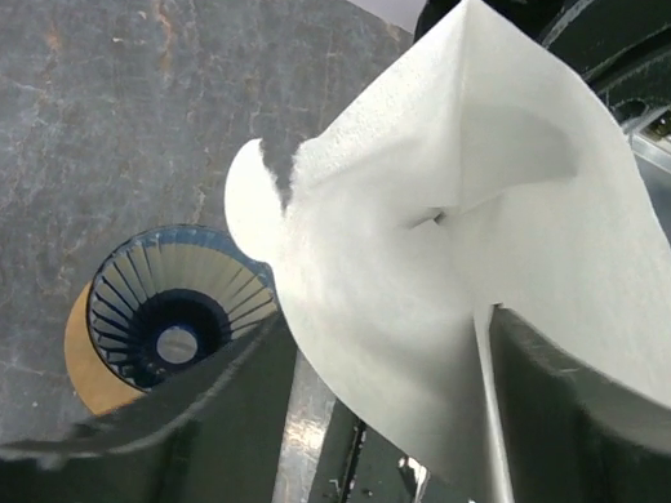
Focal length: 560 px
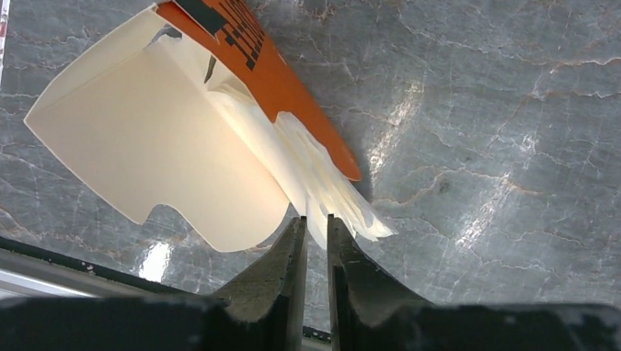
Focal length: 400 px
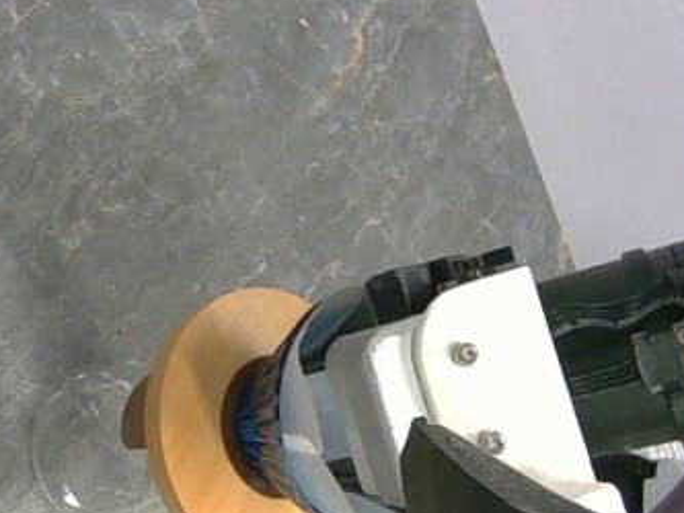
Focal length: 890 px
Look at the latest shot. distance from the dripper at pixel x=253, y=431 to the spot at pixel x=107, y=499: 17.0cm
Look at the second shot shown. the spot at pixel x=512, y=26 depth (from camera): 23.2cm
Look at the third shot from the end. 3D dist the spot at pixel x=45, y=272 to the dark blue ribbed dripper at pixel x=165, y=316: 18.0cm
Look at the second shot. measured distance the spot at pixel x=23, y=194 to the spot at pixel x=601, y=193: 40.8cm
